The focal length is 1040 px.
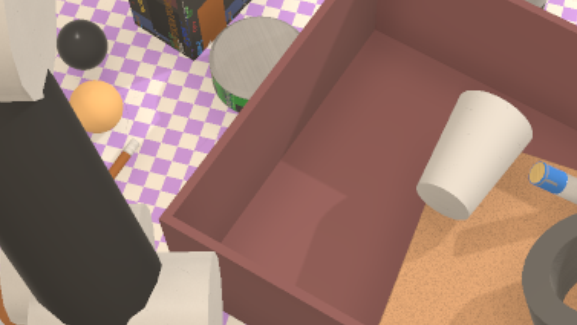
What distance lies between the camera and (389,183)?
860 mm

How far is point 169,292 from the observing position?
45.6cm

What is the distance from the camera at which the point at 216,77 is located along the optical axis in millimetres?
881

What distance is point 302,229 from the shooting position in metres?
0.841

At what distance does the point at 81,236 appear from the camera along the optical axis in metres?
0.427

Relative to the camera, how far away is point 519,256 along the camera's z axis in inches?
30.78
